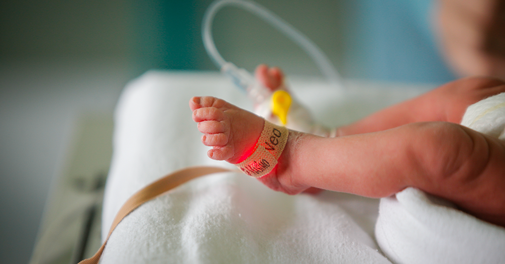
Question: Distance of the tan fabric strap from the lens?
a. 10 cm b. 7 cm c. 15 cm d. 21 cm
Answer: d. 21 cm

